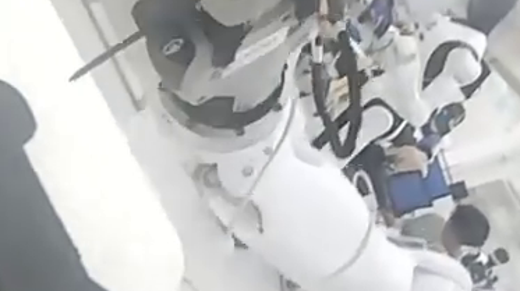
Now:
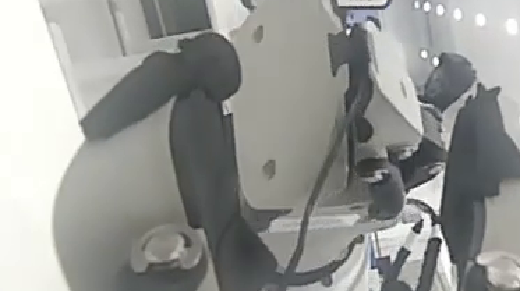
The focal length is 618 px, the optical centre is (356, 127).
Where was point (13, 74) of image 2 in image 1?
[30, 69]
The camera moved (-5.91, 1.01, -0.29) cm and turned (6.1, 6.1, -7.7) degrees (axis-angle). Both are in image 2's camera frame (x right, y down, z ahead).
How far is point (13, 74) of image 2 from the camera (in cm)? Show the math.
Same point in image 1: (30, 69)
Lens distortion: small
With the camera's turn undone = (30, 69) rotated by (-6.1, -6.1, 7.7) degrees = (-49, 83)
Disparity in x = -49 - 13 = -62 px
Pixels from centre = -49 - 356 = -405 px
Depth = (focal length × move right - pixels from centre × move ahead) / disparity = (618 × (-5.91) - (-405) × (-0.29)) / (-62) = (-3652.38 - 117.45) / (-62) = -3769.83 / (-62) = 60.8 cm
